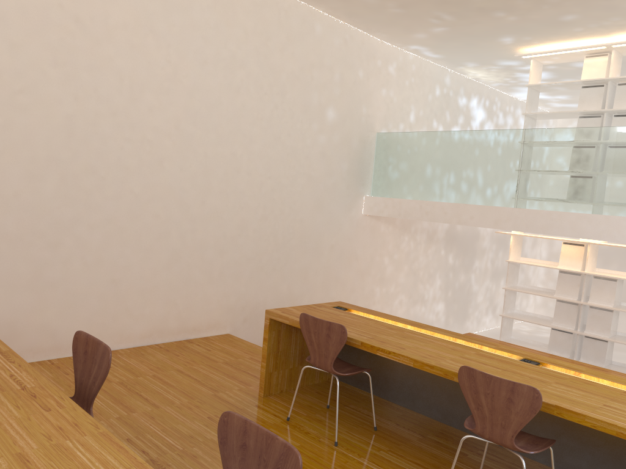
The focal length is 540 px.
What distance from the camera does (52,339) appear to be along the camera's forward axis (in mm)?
4117

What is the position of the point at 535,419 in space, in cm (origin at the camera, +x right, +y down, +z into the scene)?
(128, 107, 312)

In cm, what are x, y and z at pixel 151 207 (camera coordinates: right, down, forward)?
(-136, -23, 457)

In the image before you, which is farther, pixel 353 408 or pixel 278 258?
pixel 278 258

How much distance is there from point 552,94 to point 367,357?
21.0 ft

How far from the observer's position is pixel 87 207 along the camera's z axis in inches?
165

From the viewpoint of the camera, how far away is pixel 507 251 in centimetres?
932

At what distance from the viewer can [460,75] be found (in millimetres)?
7680

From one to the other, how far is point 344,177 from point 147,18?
2737 mm

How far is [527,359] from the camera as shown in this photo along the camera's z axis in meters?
3.04

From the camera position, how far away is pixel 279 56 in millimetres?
5346

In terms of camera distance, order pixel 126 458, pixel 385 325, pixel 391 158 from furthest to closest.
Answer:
pixel 391 158 → pixel 385 325 → pixel 126 458

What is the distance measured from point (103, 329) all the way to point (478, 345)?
9.59 feet

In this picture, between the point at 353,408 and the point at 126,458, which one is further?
the point at 353,408

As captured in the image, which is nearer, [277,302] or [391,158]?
[277,302]

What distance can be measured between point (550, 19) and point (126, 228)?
4.41 m

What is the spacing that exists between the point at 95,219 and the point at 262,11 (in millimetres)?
2514

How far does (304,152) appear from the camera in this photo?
5728 millimetres

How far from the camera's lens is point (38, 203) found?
12.9 feet

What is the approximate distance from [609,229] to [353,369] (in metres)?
2.74

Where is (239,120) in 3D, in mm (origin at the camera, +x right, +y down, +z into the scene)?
(-693, -1073, 5101)

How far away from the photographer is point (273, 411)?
3504mm

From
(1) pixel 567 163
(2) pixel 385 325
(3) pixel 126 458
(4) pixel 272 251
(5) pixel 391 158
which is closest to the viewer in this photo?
(3) pixel 126 458
